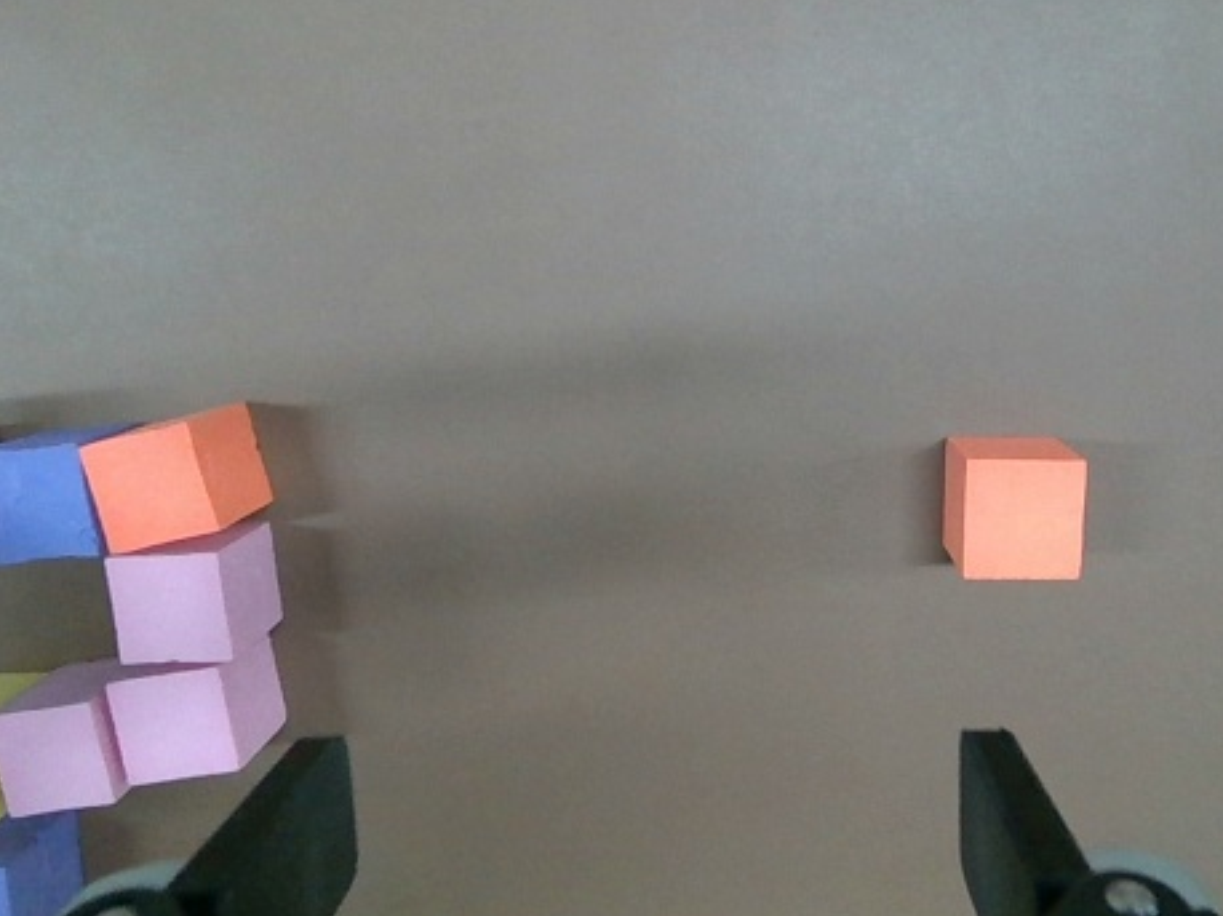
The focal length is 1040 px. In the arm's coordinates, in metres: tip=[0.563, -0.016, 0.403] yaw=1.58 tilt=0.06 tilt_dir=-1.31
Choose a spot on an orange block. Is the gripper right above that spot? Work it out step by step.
Orange block: pixel (1016, 487)
Spot straight below the gripper: (744, 383)
Gap right in the image ≈ 0.137 m
Gap up in the image ≈ -0.044 m
Image right, in the arm's axes = (cos(yaw), sin(yaw)) = (cos(1.58), sin(1.58)) = (-0.009, 1.000)
Image up, in the arm's axes = (-sin(yaw), cos(yaw)) = (-1.000, -0.009)
Move = gap right · image right + gap up · image up = 0.137 · (-0.009, 1.000) + (-0.044) · (-1.000, -0.009) = (0.043, 0.137) m
Target = tip + move = (0.563, -0.016) + (0.043, 0.137) = (0.606, 0.121) m
Distance to move = √(0.043² + 0.137²) = 0.144 m
Lined up (within 0.02 m)? 0.144 ≥ 0.02, so no
